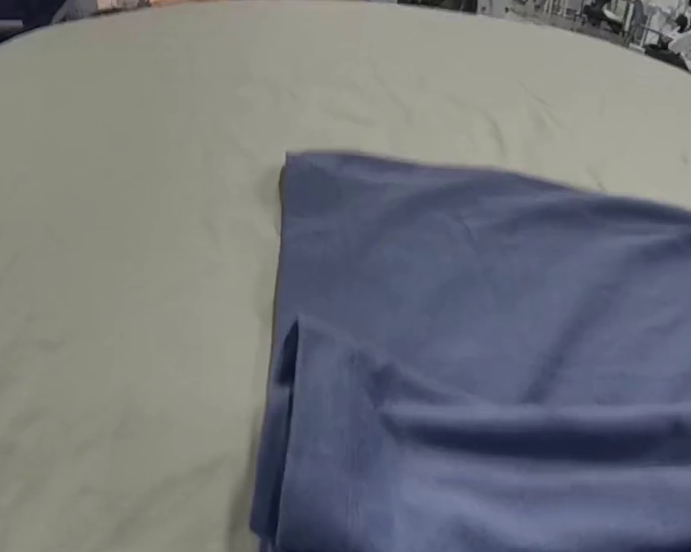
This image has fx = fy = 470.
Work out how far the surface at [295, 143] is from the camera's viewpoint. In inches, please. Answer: It's roughly 12.3 in from the lens.
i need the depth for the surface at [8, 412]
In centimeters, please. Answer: Around 14.5 cm.
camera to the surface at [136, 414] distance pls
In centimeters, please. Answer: Around 15.2 cm.
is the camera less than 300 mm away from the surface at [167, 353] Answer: Yes.
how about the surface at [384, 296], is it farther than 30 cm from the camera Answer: No.
